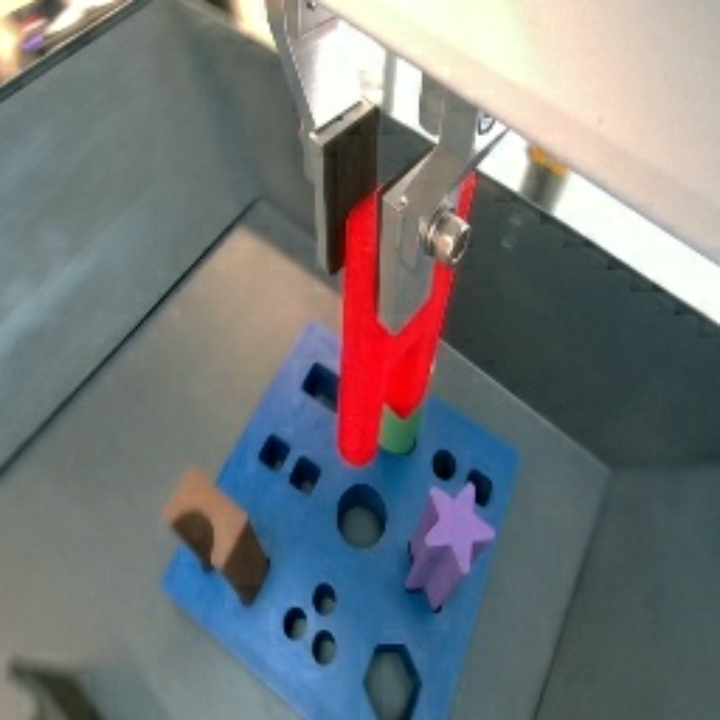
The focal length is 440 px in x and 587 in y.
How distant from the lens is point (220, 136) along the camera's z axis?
1.828 ft

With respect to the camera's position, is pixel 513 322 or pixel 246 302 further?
pixel 246 302

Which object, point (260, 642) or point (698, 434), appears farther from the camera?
point (698, 434)

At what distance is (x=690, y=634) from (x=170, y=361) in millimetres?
503

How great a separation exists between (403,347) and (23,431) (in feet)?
1.437

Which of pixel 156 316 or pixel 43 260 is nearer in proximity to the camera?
pixel 43 260

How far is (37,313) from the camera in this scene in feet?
1.459

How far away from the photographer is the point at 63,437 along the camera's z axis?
1.466 feet

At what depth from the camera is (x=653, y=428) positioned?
0.402 m

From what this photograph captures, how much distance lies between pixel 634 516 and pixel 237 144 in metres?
0.543

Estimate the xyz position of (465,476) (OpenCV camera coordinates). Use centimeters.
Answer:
(10.1, 7.8, 38.9)

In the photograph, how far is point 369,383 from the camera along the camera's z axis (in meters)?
0.182

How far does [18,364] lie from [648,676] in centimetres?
59.0

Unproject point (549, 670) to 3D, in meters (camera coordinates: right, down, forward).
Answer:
(0.170, 0.200, 0.373)

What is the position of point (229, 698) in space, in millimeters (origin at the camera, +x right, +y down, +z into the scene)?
(-101, 211, 360)

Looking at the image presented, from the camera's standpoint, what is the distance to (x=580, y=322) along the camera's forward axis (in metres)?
0.405

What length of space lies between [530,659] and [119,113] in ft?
1.936

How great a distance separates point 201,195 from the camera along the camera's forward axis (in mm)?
543

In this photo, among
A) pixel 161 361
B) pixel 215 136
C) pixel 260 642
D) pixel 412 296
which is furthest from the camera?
pixel 215 136

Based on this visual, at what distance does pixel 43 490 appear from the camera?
0.424 m

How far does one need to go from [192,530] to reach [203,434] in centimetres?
16.9

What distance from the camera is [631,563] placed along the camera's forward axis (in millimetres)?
377

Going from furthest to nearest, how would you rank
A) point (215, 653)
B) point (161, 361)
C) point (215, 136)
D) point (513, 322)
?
point (215, 136) > point (161, 361) > point (513, 322) > point (215, 653)
